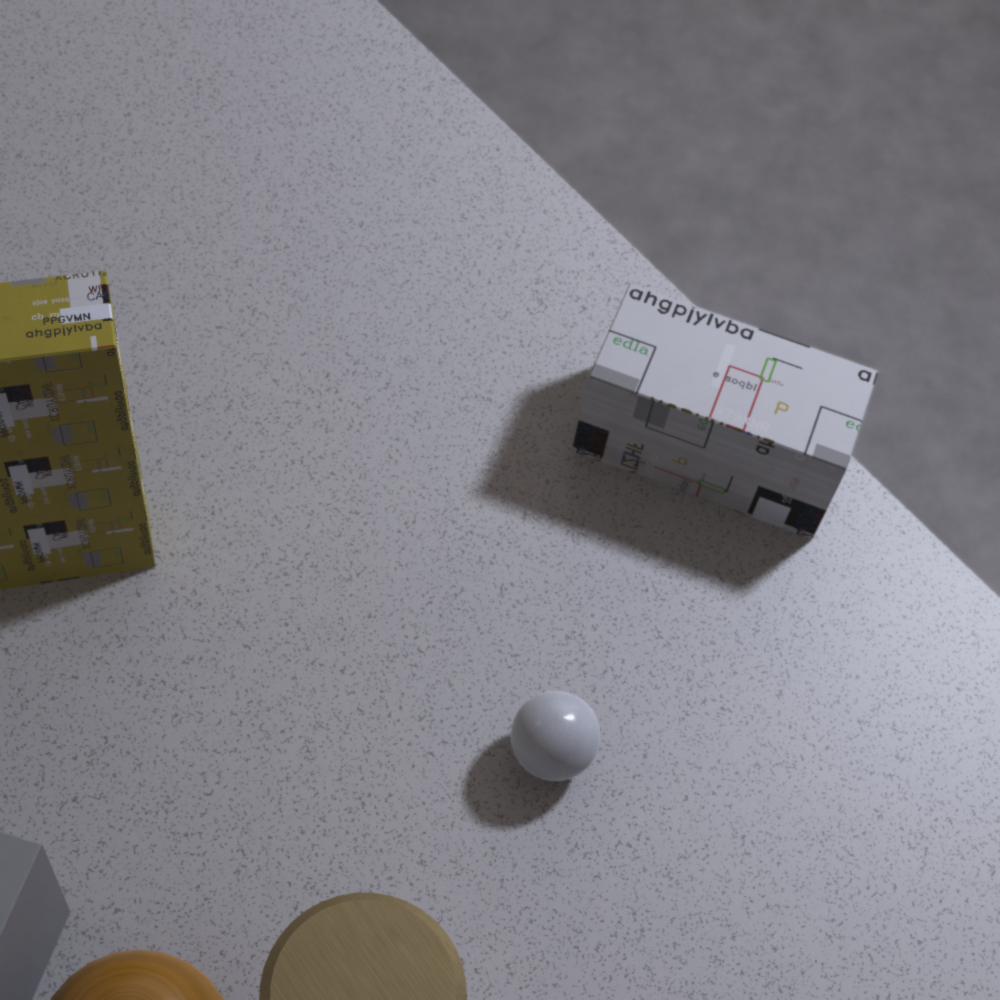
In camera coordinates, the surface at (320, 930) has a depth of 620 millimeters.
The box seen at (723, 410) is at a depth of 806 millimeters.
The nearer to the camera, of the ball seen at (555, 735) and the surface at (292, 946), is the surface at (292, 946).
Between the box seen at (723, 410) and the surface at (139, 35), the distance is 424 millimeters.
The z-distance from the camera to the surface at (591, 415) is 834 millimeters.
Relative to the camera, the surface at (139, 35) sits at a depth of 986 millimeters.
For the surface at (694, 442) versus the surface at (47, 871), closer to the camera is the surface at (47, 871).
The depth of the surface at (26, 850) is 650 millimeters.
